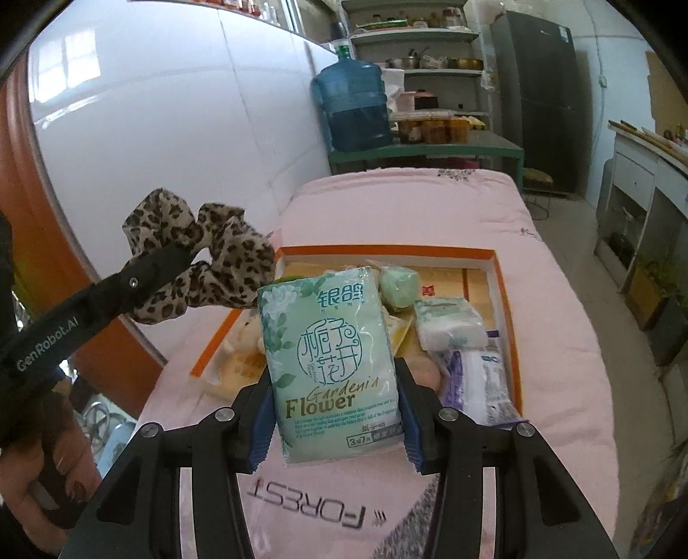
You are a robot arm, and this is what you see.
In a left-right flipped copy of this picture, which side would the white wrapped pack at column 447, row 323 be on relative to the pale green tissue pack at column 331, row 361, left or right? Left.
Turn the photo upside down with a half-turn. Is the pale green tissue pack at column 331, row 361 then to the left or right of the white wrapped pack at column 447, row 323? Right.
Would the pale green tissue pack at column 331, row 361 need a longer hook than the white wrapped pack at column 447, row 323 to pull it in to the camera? No.
